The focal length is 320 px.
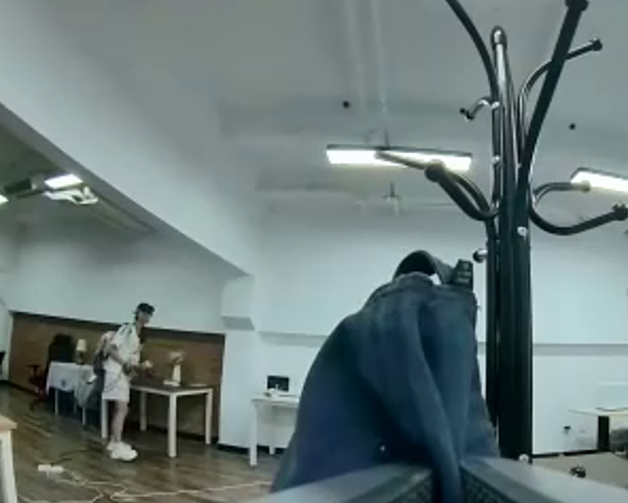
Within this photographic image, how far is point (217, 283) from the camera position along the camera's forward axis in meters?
4.246

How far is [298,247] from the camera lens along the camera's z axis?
409.0cm

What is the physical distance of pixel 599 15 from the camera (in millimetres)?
1348

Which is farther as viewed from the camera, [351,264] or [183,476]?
[351,264]

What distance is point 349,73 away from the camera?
2.584 m

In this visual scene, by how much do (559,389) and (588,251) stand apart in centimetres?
180.9

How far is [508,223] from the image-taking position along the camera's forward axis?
0.311m

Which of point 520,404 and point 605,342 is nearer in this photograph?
point 520,404

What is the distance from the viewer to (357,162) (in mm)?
2819

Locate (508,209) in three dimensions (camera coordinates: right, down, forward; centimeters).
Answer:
(21.1, -5.5, 31.4)

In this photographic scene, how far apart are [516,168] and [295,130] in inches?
128.70

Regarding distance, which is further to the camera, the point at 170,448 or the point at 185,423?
the point at 185,423

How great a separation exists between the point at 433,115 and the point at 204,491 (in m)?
3.794

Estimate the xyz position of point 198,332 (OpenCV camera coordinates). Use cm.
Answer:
(-149.5, 97.3, 418.6)

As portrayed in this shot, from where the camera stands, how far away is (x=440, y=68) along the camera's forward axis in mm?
2277

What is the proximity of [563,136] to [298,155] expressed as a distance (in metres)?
2.801

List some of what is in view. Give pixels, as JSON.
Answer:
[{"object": "cloth", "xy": [395, 389]}]

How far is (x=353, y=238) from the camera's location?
3.909 metres
